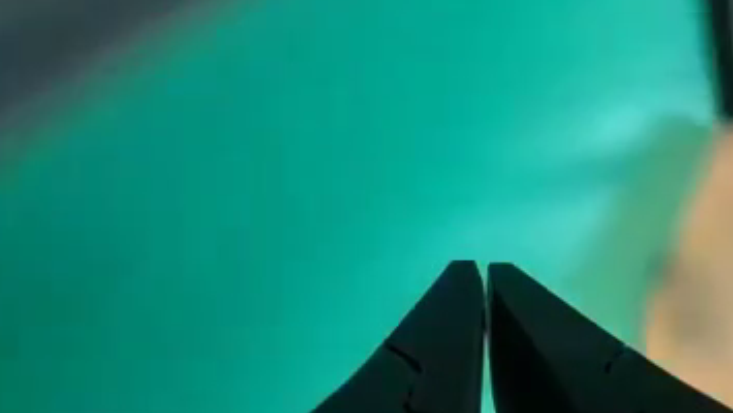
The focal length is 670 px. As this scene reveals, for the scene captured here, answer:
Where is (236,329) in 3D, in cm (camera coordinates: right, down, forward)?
(-2.2, 2.1, 11.6)

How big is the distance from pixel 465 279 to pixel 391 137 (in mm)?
55

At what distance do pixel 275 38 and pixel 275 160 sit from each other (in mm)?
21

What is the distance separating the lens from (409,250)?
151 millimetres

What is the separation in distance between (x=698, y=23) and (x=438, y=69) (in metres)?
0.246

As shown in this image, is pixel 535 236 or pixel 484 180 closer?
pixel 484 180

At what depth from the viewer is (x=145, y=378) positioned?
4.06 inches

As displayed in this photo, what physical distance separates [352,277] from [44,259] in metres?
0.061

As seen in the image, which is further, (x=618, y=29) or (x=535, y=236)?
(x=618, y=29)

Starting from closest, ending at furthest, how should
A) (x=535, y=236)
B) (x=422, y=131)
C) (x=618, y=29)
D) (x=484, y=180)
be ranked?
(x=422, y=131) → (x=484, y=180) → (x=535, y=236) → (x=618, y=29)

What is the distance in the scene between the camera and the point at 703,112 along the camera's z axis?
13.64 inches

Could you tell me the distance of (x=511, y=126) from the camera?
0.185 meters

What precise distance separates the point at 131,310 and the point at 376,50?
0.236ft

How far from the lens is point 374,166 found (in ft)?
0.464

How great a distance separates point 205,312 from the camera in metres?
0.111

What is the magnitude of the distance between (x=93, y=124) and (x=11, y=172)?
0.040ft

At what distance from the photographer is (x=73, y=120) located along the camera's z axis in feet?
0.300

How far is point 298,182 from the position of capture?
125 mm

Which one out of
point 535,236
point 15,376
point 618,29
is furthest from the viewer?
point 618,29

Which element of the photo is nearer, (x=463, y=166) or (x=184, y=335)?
(x=184, y=335)

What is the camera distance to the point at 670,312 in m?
0.307

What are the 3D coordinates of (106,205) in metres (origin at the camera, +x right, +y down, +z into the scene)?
(-0.036, 0.000, 0.096)

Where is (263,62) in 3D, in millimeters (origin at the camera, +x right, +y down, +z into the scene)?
(-17, -25, 116)
